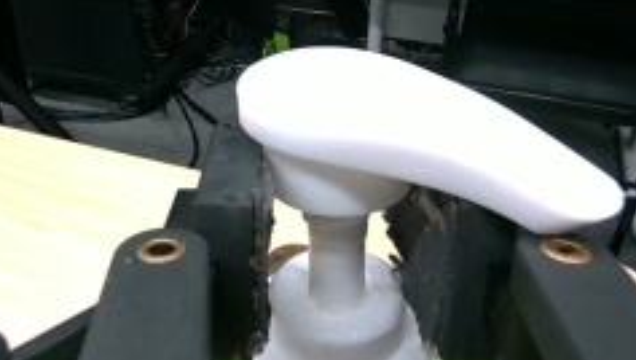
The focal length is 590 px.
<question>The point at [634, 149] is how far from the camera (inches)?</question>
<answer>About 61.5 in from the camera.</answer>
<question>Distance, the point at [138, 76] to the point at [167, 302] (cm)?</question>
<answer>Approximately 181.2 cm.</answer>
